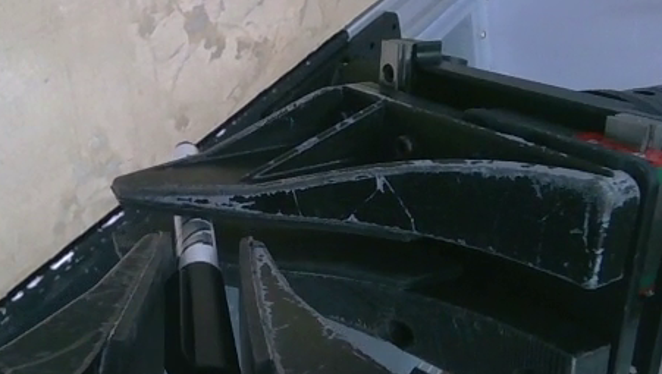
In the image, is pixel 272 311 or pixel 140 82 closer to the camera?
pixel 272 311

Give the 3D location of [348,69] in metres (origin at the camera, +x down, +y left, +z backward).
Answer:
(-0.101, -0.013, -0.546)

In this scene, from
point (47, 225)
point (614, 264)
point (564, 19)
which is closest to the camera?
point (614, 264)

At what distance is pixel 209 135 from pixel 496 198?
38.3cm

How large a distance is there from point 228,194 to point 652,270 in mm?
95

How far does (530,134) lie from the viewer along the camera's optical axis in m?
0.148

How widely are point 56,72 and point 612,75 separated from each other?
635mm

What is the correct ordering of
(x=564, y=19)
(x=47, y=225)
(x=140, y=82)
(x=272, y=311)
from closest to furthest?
(x=272, y=311) < (x=47, y=225) < (x=140, y=82) < (x=564, y=19)

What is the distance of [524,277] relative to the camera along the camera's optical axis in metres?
0.151

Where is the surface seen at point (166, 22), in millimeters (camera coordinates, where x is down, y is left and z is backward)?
(-117, 117, -432)

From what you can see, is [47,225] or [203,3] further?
[203,3]

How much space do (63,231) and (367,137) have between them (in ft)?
0.994

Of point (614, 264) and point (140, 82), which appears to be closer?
point (614, 264)

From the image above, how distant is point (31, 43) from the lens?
355mm

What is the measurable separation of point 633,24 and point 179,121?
0.521 m

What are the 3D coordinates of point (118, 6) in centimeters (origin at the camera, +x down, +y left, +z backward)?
(-12.0, 14.1, -39.6)

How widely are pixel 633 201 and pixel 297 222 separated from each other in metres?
0.071

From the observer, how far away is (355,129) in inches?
7.01

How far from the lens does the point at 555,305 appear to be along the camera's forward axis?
0.482 feet

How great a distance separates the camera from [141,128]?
0.439m

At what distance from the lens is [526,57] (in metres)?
0.819

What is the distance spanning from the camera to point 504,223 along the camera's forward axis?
140 millimetres

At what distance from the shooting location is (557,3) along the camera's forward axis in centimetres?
75.6
